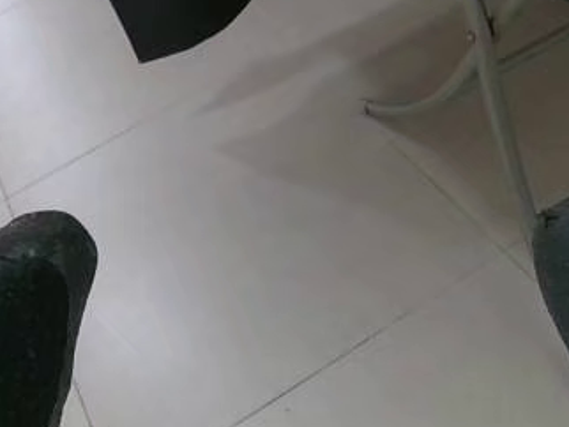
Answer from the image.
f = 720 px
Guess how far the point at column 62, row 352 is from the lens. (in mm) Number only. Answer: 90
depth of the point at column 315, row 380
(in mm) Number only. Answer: 905
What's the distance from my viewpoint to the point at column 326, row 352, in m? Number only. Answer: 0.921
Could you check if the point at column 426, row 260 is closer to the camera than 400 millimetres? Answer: nope
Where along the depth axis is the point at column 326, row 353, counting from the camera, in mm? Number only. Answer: 919
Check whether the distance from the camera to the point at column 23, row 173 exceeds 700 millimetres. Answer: yep
